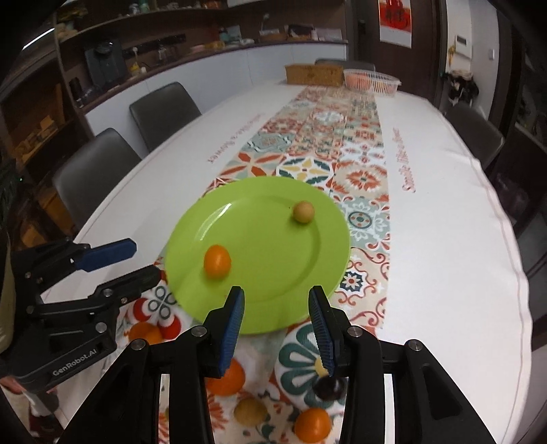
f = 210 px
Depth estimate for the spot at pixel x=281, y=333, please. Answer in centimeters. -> 19 cm from the camera.
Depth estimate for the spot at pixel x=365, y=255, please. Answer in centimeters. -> 23 cm from the camera.
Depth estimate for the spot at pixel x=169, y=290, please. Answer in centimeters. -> 23 cm from the camera.
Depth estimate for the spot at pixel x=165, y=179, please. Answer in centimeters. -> 39 cm from the camera.
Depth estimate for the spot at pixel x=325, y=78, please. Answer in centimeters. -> 71 cm from the camera.
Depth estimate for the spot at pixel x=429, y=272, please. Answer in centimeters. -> 20 cm from the camera.
